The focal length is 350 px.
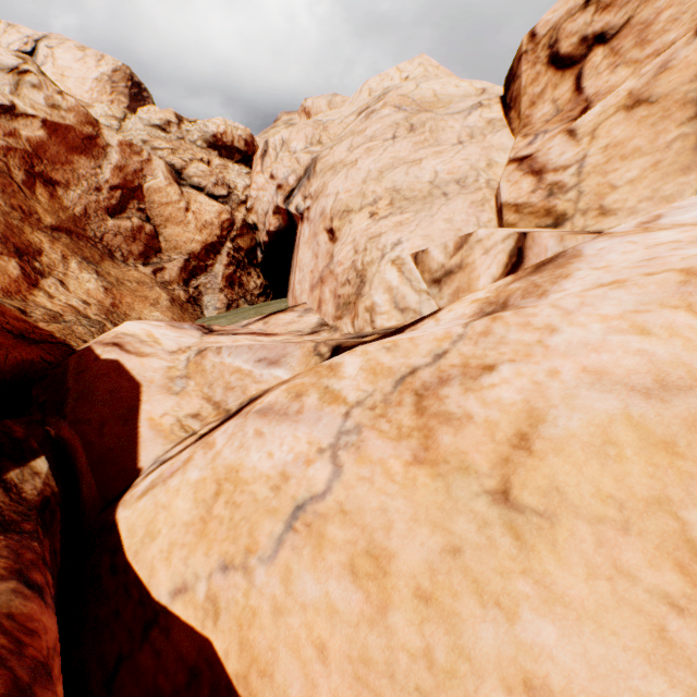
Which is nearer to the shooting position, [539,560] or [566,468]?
[539,560]

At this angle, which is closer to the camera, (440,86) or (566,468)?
(566,468)

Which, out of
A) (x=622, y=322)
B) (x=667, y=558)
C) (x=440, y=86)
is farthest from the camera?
(x=440, y=86)

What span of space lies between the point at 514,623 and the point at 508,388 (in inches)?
75.8

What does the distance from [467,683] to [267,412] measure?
3.69 metres

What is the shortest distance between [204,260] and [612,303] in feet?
58.8

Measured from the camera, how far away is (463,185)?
9.81m

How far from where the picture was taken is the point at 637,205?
6.08 m

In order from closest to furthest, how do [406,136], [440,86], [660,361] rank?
[660,361] < [406,136] < [440,86]

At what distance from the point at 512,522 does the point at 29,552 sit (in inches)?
155

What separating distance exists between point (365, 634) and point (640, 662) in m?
1.80

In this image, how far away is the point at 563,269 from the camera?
483 cm

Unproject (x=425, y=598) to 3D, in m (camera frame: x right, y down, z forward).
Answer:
(0.59, 1.94, 2.70)

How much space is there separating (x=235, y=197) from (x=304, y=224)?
26.3 feet

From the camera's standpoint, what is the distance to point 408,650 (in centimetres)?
260

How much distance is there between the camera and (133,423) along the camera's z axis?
274 inches

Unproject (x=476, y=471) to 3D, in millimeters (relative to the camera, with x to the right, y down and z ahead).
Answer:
(1156, 1107, 3148)

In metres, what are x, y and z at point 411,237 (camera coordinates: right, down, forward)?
(1.58, -2.80, 8.81)

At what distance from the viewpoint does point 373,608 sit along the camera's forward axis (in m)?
2.81

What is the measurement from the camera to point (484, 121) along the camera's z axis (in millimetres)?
12055

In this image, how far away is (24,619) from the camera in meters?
2.27

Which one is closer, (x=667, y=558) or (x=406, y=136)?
(x=667, y=558)

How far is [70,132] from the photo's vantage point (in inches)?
504
